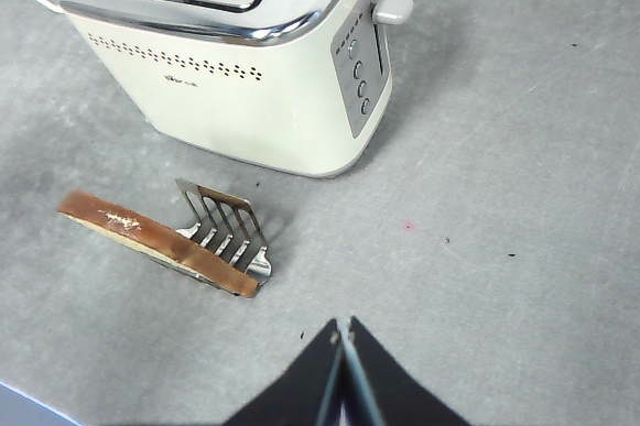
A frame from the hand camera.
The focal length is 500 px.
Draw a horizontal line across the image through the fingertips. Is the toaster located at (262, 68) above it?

Yes.

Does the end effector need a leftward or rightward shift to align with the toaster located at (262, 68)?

Left, as far as I can tell.

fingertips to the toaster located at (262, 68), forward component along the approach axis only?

About 10.1 inches.

